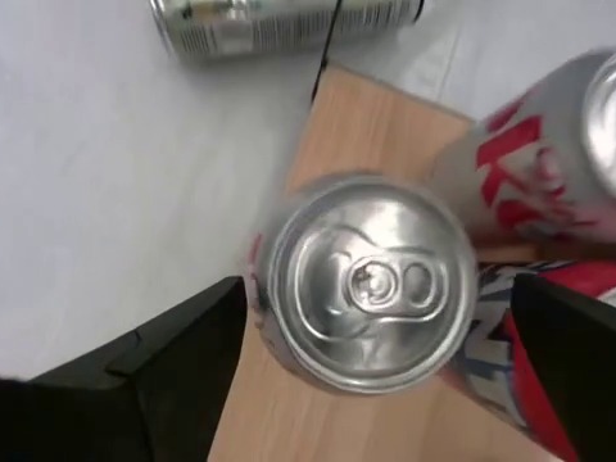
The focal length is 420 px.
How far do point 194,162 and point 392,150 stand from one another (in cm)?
12.4

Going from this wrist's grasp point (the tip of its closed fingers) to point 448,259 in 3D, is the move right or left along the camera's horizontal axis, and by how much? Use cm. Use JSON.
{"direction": "right", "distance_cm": 1.8}

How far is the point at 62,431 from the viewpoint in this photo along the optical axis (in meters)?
0.045

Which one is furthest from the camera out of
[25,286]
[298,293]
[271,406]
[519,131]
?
[25,286]

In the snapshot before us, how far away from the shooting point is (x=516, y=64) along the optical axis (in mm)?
299

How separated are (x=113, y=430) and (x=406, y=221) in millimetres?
76

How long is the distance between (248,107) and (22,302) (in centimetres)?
17.8

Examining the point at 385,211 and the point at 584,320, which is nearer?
the point at 584,320

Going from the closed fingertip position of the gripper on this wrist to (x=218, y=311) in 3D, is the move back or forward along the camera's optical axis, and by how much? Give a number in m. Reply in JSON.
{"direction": "back", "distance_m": 0.022}

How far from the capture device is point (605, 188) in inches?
4.60

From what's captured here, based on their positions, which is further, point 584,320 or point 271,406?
point 271,406

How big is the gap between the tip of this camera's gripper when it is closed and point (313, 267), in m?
0.020

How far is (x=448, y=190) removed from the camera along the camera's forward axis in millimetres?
197

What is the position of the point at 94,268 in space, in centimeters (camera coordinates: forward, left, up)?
(25.8, 12.7, -2.3)

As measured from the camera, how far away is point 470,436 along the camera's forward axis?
0.223 metres

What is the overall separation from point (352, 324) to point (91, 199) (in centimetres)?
21.7

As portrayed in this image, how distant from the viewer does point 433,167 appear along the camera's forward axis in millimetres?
227

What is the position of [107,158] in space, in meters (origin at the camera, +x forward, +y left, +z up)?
(0.264, 0.123, 0.045)

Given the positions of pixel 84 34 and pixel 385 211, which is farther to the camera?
pixel 84 34

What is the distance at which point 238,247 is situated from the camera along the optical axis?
26.6cm

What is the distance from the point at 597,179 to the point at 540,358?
6.1 cm

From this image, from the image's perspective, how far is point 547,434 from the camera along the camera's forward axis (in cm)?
11.6

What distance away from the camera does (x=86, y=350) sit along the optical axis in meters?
0.253

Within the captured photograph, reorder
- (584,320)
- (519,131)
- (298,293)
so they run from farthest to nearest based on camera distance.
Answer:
1. (519,131)
2. (298,293)
3. (584,320)

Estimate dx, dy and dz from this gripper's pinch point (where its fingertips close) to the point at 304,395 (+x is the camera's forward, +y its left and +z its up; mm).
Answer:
(111, 20, -68)

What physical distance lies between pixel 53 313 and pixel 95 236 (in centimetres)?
5.0

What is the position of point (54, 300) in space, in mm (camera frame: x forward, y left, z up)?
(254, 149, -41)
